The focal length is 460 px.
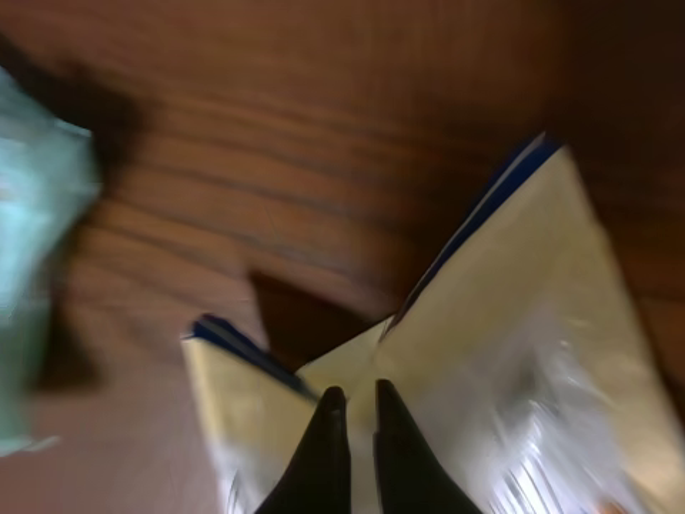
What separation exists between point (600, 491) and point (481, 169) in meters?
0.10

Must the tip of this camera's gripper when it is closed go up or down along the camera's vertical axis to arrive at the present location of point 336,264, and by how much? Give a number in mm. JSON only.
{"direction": "up", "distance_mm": 32}

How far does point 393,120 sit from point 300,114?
0.03 m

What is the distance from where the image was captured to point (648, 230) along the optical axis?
0.448ft

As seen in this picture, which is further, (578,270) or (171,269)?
(171,269)

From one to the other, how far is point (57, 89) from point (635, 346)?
206 millimetres

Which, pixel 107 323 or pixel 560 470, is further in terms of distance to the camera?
pixel 107 323

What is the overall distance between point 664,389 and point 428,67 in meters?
0.12

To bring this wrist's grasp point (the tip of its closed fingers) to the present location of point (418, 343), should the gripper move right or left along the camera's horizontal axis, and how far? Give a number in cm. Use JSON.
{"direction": "right", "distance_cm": 2.3}

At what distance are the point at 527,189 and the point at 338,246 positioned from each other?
0.06 m

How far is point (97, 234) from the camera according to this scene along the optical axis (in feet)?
0.53

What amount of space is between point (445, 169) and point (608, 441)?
0.10 metres

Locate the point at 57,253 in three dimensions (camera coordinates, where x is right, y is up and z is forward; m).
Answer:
(-0.098, 0.001, 0.159)

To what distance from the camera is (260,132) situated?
15.1cm

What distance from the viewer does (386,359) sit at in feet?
0.47

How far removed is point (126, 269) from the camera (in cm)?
16.0

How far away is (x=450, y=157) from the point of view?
14.3cm

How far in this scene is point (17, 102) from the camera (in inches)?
5.50

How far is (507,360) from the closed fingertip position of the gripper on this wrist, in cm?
6.7

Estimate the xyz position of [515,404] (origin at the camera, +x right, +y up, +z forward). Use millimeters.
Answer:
(53, -45, 141)

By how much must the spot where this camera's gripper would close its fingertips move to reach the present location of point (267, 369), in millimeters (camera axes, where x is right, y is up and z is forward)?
(-24, -1, 53)

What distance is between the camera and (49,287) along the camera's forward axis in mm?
157

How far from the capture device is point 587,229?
137 mm

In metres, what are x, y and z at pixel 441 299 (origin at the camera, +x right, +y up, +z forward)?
(0.030, -0.013, 0.142)

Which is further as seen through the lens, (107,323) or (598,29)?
(107,323)
